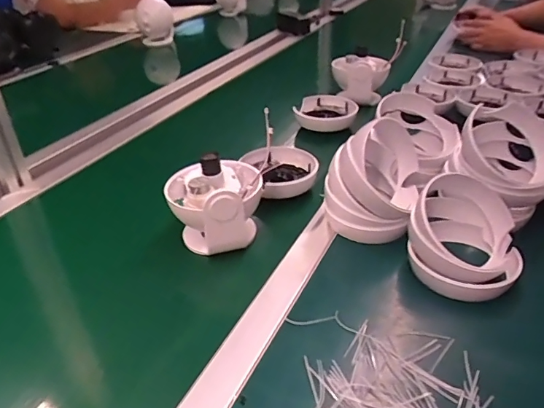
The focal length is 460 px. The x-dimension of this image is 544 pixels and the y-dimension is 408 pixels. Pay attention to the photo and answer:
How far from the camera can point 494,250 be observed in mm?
559

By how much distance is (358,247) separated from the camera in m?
0.585

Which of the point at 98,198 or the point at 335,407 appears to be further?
the point at 98,198

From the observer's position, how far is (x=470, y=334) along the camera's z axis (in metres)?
0.455

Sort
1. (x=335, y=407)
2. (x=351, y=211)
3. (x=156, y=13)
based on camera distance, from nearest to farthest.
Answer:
(x=335, y=407) < (x=351, y=211) < (x=156, y=13)

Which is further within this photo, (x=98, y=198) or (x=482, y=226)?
(x=98, y=198)

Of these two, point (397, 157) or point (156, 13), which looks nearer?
point (397, 157)

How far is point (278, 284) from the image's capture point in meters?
0.504

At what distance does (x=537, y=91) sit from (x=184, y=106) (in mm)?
761

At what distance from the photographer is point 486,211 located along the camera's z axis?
1.831 ft

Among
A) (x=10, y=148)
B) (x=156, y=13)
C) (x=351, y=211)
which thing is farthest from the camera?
(x=156, y=13)

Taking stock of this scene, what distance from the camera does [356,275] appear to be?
58.0 cm

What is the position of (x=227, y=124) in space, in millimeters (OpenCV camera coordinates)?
(-105, -190, 1106)

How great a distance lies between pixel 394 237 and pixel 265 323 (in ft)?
0.655

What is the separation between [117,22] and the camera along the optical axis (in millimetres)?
1720

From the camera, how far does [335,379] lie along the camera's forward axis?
1.344 ft

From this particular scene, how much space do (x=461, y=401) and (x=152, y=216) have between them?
65.8 cm

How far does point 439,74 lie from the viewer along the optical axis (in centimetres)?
109.2

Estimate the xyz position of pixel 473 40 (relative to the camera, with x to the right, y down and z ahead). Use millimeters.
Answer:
(646, -524, 1489)

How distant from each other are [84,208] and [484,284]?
665 millimetres

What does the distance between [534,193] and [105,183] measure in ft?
2.242

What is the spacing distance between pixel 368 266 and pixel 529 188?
209 mm

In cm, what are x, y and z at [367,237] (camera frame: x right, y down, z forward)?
(11.8, 4.2, 57.3)
